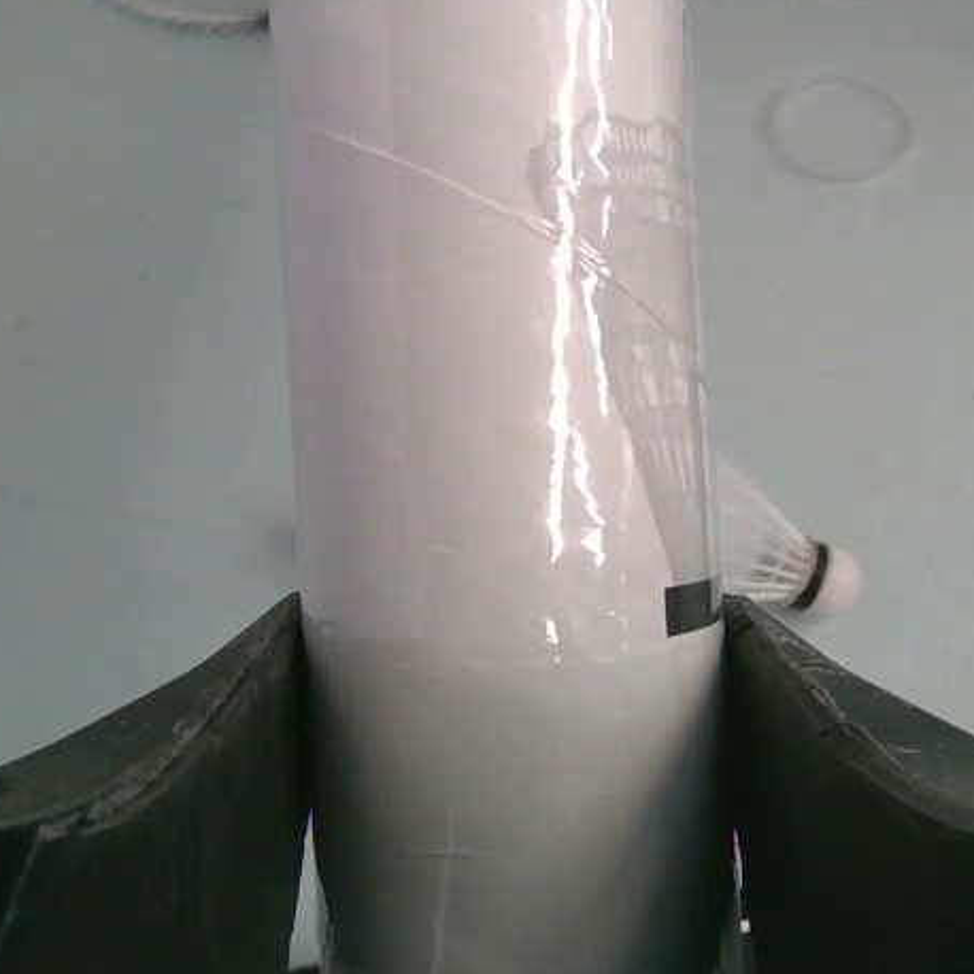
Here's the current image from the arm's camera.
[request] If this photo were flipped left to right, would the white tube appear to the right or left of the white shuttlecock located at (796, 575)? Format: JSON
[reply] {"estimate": "right"}
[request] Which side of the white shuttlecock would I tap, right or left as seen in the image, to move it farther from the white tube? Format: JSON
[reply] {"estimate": "left"}
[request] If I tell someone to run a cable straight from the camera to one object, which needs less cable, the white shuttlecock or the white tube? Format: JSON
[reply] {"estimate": "the white tube"}
